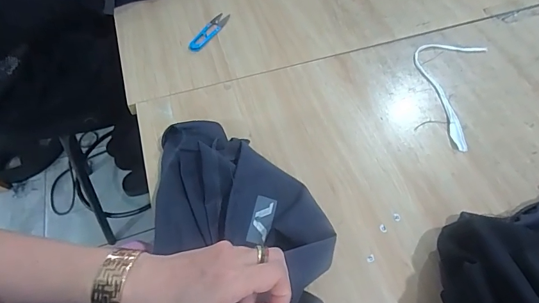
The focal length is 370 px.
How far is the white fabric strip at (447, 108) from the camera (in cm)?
65.5
